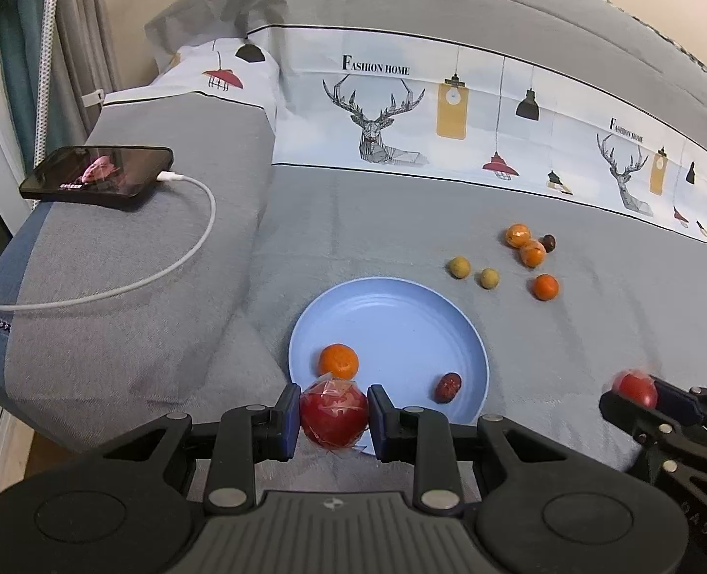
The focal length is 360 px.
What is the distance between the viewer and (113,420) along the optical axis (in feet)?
0.548

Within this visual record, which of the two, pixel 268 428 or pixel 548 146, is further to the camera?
pixel 548 146

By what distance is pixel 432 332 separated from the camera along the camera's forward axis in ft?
1.255

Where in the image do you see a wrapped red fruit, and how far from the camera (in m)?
(333,414), 0.126 m

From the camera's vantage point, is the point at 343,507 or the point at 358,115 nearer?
the point at 343,507

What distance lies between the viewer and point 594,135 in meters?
0.633

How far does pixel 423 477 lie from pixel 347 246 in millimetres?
408

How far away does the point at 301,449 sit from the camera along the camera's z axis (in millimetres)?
267

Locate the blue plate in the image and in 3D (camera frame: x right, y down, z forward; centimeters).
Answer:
(396,321), at (4.6, 3.7, 38.7)

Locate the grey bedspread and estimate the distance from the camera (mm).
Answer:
(396, 224), 505 mm

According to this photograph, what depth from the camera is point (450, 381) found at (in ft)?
1.084

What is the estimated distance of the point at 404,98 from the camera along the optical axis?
61.6cm

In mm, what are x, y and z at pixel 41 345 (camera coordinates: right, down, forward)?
(-194, 34, 161)

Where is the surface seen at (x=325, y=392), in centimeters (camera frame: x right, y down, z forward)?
(-1.0, 3.9, 13.2)

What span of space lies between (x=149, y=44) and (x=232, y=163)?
0.533 meters

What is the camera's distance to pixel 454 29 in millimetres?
534

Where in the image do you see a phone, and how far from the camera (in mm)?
(99,177), 245 mm

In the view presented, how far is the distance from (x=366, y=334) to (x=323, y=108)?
46.1cm

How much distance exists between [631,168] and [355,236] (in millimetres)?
746

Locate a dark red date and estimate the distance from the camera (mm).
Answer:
(448,387), 327 mm

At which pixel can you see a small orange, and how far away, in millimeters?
[338, 361], 321 millimeters

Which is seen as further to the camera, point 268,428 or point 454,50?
point 454,50

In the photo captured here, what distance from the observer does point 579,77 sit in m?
0.564
